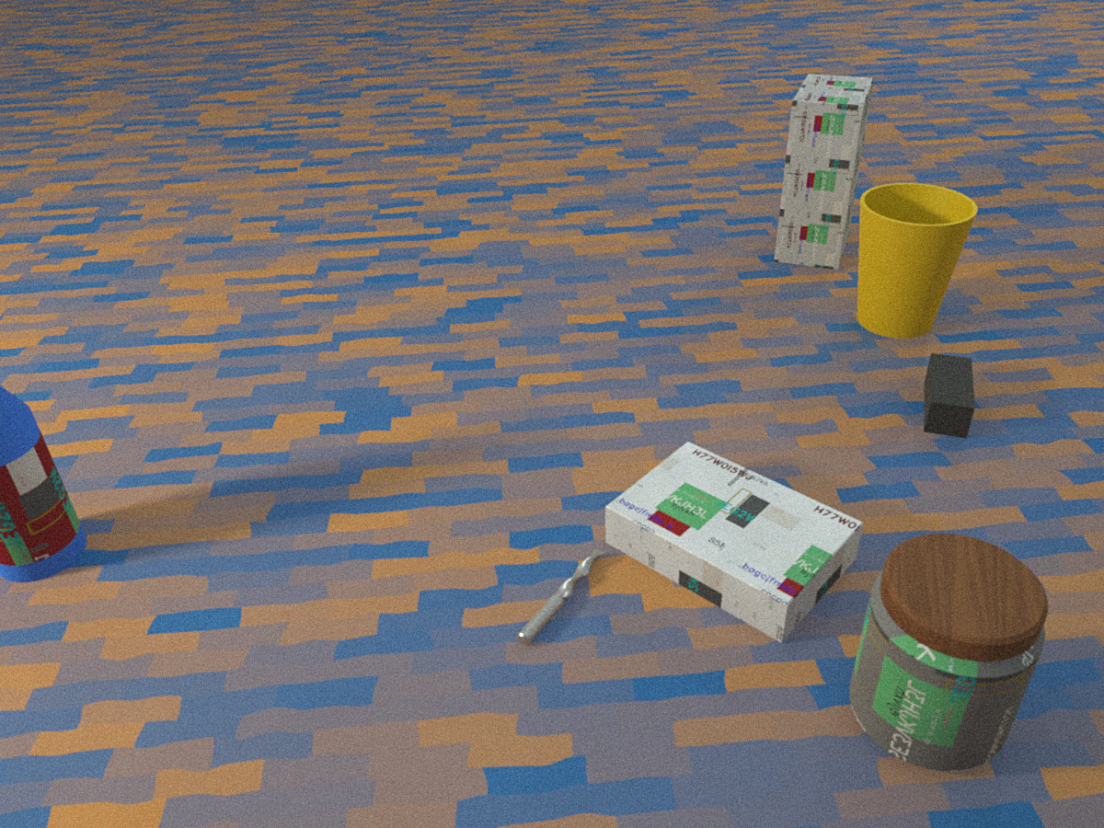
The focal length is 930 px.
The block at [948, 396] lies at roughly 0.682m from the camera.
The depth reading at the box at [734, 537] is 0.559m.
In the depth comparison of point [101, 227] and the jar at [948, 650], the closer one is the jar at [948, 650].
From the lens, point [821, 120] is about 0.841m away.
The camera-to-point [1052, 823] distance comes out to 0.437m.
